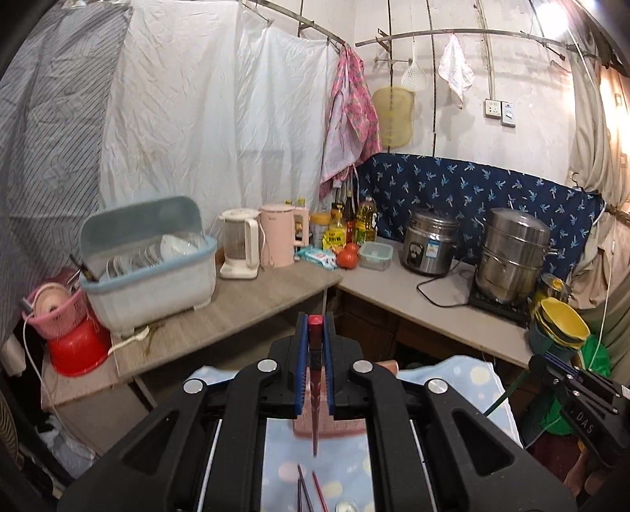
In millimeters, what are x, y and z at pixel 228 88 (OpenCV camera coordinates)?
(-317, -611, 692)

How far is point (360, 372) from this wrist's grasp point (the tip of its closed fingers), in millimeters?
61

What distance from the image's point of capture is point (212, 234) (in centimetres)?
89.6

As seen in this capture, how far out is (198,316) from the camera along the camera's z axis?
62.2cm

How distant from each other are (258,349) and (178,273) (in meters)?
0.56

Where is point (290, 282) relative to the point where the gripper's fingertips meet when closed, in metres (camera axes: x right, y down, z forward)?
(-0.086, 0.059, 0.724)

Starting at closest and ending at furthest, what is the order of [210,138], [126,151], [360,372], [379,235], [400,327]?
[360,372]
[126,151]
[210,138]
[400,327]
[379,235]

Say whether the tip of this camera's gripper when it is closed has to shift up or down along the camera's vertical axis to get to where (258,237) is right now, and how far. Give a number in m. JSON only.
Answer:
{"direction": "up", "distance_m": 0.101}

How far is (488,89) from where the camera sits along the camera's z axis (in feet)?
2.60

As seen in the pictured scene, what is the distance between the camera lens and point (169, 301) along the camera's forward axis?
1.819ft

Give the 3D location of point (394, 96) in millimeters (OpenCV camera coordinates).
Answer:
(482, -965, 1180)

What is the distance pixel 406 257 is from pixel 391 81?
1092 mm

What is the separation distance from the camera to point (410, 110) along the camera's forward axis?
1.15 m

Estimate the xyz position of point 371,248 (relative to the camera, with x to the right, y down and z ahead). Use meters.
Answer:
(0.259, -0.035, 1.095)

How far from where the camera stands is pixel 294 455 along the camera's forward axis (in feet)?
1.09

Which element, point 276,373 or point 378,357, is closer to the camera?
point 276,373

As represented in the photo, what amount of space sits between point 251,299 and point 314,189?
2.397 ft

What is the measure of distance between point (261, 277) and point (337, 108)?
38.84 inches

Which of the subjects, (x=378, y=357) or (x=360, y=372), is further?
(x=378, y=357)

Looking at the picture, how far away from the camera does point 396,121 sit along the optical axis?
4.045 ft

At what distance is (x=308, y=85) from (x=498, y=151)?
102.9 centimetres

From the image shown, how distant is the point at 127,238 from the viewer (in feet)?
1.93

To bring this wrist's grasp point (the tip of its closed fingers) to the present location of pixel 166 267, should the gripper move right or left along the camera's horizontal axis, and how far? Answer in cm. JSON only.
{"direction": "left", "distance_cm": 36.2}

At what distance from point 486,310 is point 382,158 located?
974 millimetres

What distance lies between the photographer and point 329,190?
1.35 m

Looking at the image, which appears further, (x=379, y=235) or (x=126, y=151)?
(x=379, y=235)

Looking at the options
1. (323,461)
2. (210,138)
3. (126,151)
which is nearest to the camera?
(323,461)
